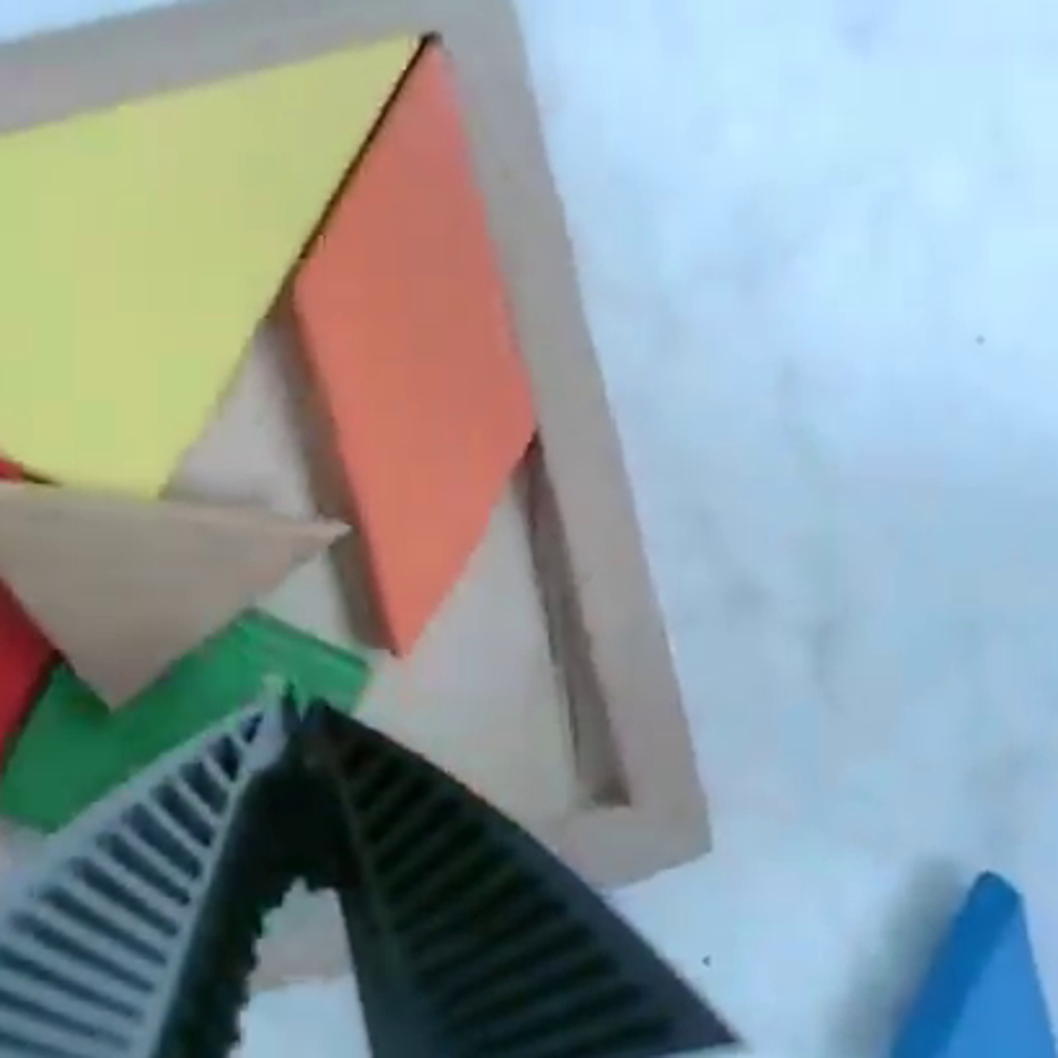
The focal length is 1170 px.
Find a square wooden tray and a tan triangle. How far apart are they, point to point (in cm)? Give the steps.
Square wooden tray: at (58, 58), depth ≈ 13.7 cm
Tan triangle: at (120, 565), depth ≈ 13.8 cm
Difference across the image ≈ 6.0 cm
Depth difference = 13.8 - 13.7 = 0.1 cm
Total distance = √(difference across the image² + depth difference²) = √(6.0² + 0.1²) = 6.0 cm
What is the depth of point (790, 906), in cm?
16.6
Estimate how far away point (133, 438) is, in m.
0.140
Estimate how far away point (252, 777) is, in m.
0.111
